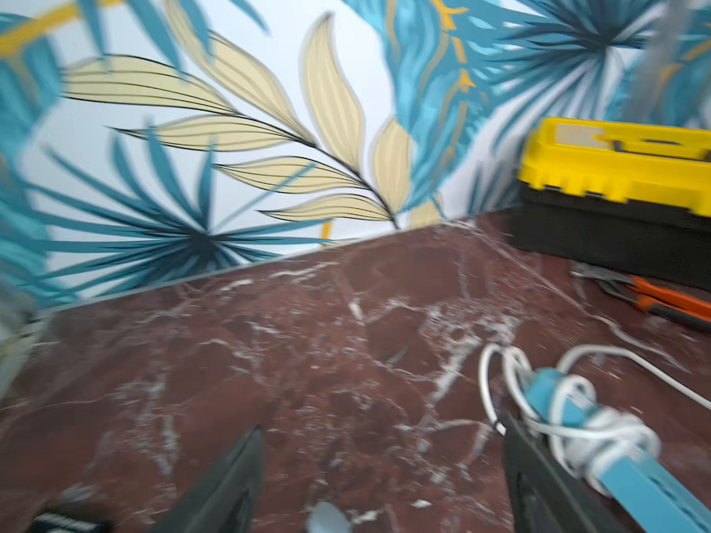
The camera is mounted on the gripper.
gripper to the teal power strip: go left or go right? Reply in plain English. Right, I think.
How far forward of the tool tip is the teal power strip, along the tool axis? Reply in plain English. About 66 millimeters, forward only.
